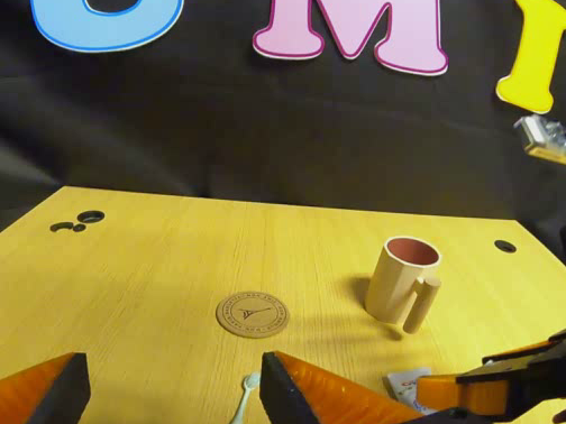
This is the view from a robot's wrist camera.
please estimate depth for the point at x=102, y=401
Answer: It's 25.9 cm away.
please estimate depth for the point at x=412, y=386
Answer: It's 32.2 cm away.
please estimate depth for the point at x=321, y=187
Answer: It's 70.9 cm away.
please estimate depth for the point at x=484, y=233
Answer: It's 69.8 cm away.
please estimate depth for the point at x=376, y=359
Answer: It's 36.7 cm away.
